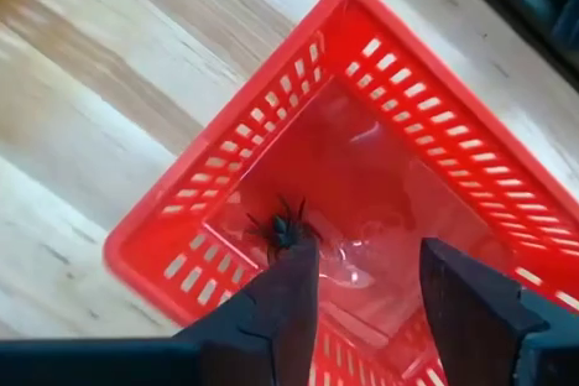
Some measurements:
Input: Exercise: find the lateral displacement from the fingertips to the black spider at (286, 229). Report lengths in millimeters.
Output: Left: 33 millimeters.
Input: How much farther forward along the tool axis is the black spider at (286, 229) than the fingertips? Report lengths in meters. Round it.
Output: About 0.06 meters.
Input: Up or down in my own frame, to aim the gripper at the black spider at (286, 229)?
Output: Down.
